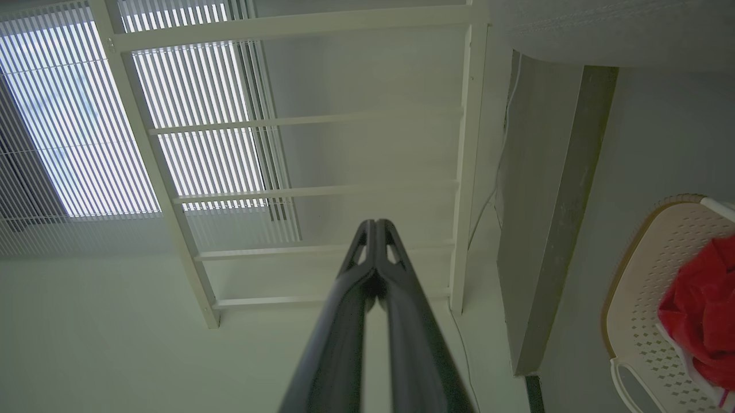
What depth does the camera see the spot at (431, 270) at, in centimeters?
99.5 cm
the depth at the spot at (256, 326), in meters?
0.993 m
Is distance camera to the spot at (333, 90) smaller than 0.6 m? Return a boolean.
false
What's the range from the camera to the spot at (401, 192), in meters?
1.030 m
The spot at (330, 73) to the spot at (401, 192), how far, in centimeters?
46.8 cm
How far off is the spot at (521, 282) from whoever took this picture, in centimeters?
81.9 cm
